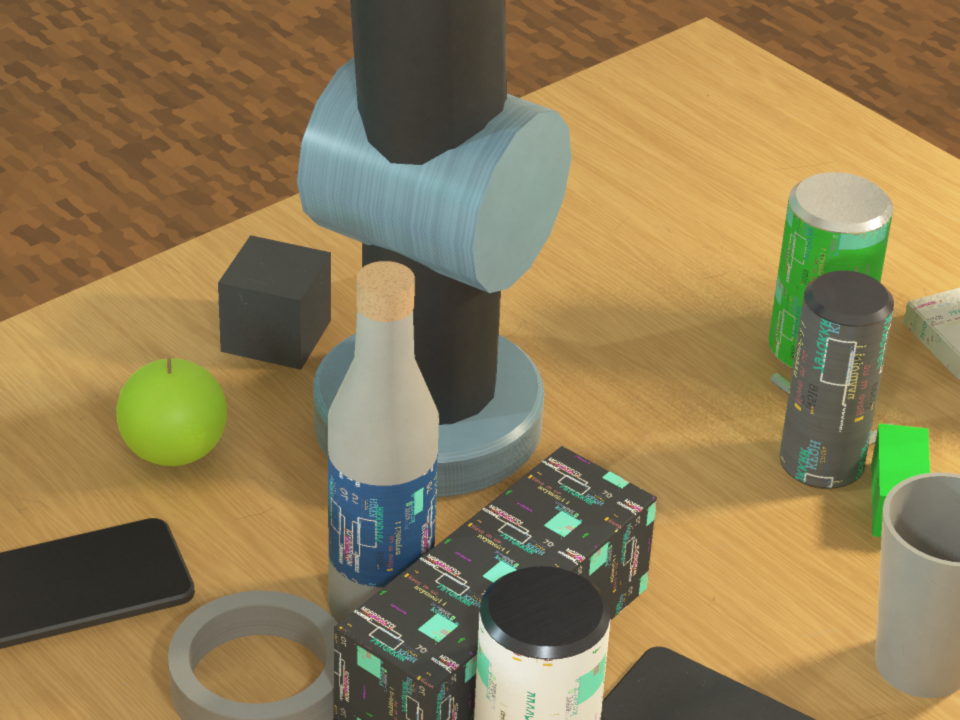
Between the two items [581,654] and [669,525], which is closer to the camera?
[581,654]

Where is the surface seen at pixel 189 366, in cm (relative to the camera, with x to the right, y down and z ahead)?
(-17.6, 0.4, 141.7)

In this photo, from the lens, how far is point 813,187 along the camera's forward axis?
4.869 feet

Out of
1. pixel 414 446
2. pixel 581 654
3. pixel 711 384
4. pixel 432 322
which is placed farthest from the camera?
pixel 711 384

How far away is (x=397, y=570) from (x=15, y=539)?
0.24m

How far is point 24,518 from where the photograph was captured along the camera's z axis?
4.567 ft

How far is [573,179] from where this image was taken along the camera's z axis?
170.1 centimetres

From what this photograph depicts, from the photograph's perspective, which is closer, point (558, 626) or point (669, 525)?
point (558, 626)

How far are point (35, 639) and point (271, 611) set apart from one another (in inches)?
5.25

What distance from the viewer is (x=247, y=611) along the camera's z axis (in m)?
1.31

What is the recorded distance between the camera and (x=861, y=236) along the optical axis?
145.6cm

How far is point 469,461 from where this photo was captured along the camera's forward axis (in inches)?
55.27

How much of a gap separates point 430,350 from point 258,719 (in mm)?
259

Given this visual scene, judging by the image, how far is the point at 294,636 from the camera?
1.32m

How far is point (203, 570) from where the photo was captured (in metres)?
1.36

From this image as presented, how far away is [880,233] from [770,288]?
152mm

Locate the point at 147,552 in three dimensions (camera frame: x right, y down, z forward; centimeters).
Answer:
(-19.4, 11.2, 136.1)
